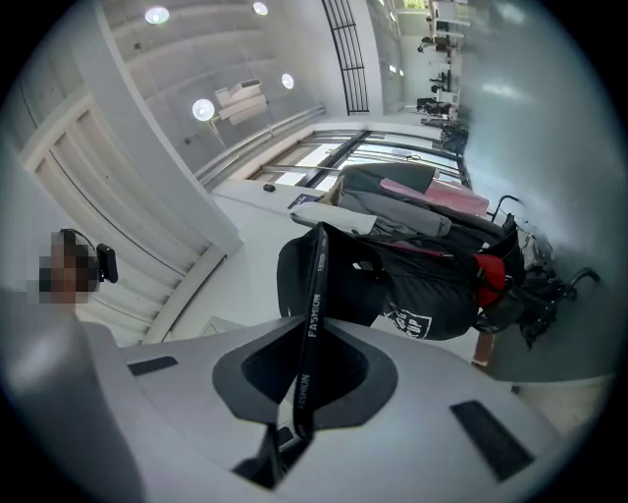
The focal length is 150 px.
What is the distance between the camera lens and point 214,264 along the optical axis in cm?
146.1

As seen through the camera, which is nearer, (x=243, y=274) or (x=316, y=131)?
(x=243, y=274)

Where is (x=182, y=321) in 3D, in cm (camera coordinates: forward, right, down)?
(118.6, -138.1, 80.0)

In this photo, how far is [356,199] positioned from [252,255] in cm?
115.6

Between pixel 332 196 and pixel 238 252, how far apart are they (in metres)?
1.197

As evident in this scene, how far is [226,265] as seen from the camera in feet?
4.831

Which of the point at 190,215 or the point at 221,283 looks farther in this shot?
the point at 221,283

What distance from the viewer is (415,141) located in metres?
2.796

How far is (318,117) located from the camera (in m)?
4.716

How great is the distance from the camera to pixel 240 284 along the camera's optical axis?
1.288m

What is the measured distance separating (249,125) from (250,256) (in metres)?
4.244

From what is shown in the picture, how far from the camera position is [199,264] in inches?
55.89

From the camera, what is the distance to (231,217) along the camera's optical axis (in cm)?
200.1

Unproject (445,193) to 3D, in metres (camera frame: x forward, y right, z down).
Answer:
(0.664, 0.786, -0.314)

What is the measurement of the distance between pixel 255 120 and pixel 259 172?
5.707 ft

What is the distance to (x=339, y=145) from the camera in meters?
3.398

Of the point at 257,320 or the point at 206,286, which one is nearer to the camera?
the point at 257,320

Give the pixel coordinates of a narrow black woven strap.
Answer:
[309, 324]
